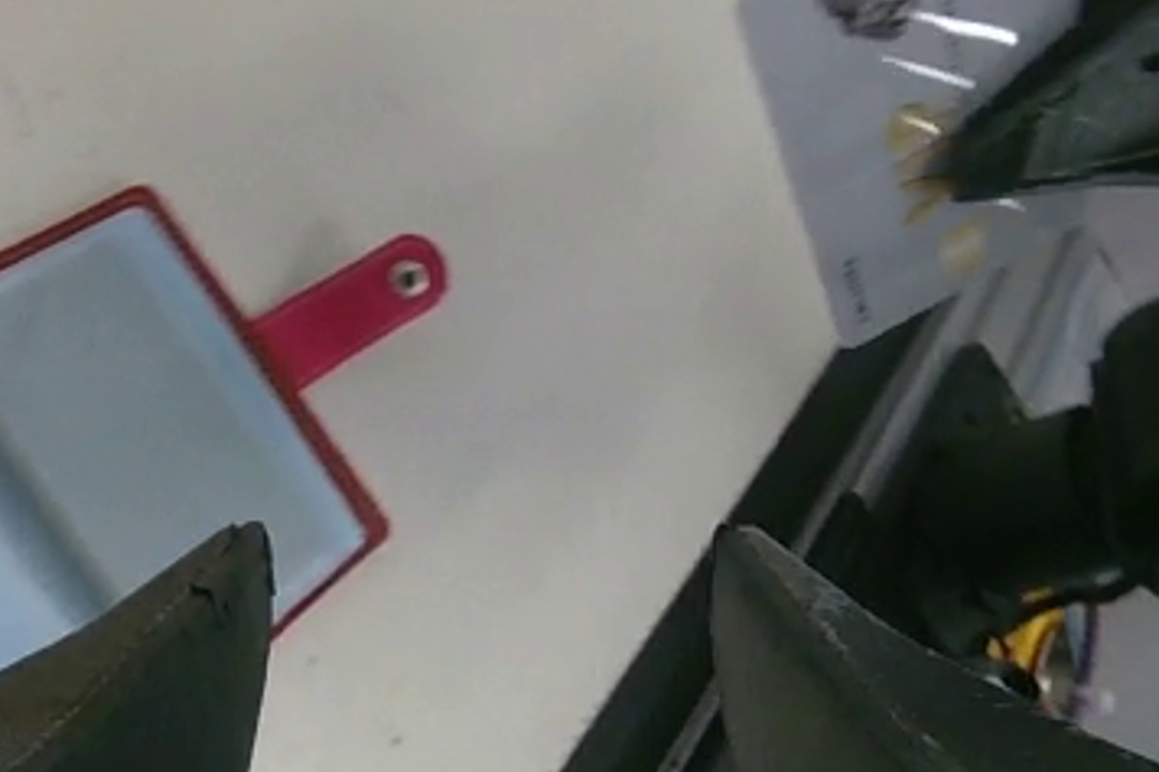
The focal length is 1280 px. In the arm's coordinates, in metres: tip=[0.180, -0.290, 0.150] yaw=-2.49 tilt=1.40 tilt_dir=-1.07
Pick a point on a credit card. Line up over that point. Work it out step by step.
Credit card: pixel (906, 79)
Spot straight below the gripper: (15, 743)
Gap right in the image ~ 0.065 m
Gap up in the image ~ 0.090 m
Image right, in the arm's axes = (cos(yaw), sin(yaw)) = (cos(-2.49), sin(-2.49)) = (-0.795, -0.606)
Image up, in the arm's axes = (-sin(yaw), cos(yaw)) = (0.606, -0.795)
Move = gap right * image right + gap up * image up = 0.065 * (-0.795, -0.606) + 0.090 * (0.606, -0.795) = (0.003, -0.111) m
New position = tip + move = (0.180, -0.290) + (0.003, -0.111) = (0.183, -0.401) m
Length of the move = sqrt(0.003**2 + (-0.111)**2) = 0.111 m
Lined up to begin with (within 0.02 m)? 0.111 >= 0.02, so no
